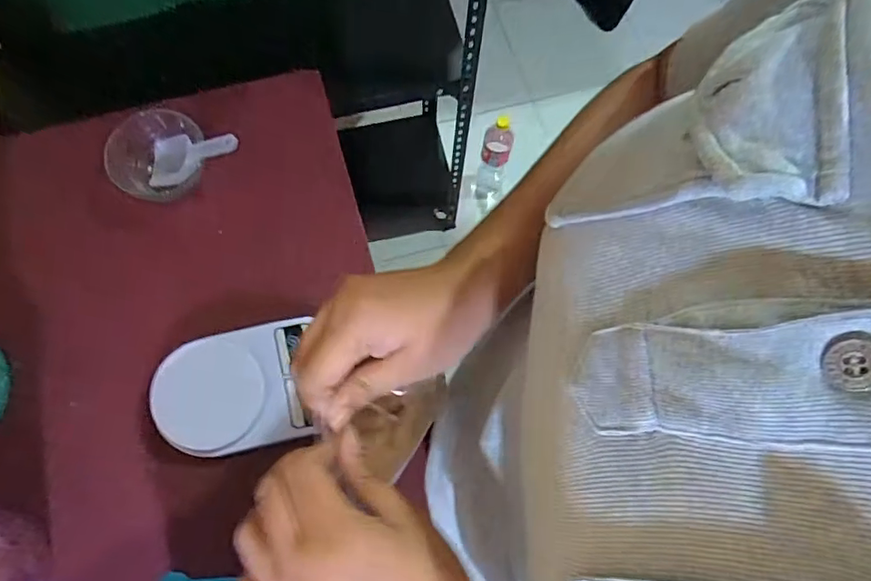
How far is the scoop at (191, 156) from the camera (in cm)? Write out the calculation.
Edge pixels: (149, 168), (238, 148)
Actual size ≈ 11.3 cm
Size in pixels = √((238 − 149)² + (168 − 148)²) = 91 px
Focal length ≈ 540 px
Depth = focal length × actual size / size in pixels = 540 × 11.3 / 91 = 67.1 cm
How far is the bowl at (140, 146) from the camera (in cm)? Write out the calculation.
Edge pixels: (103, 168), (201, 168)
Actual size ≈ 12.3 cm
Size in pixels = 201 − 103 = 98 px
Depth = focal length × actual size / size in pixels = 540 × 12.3 / 98 = 67.8 cm
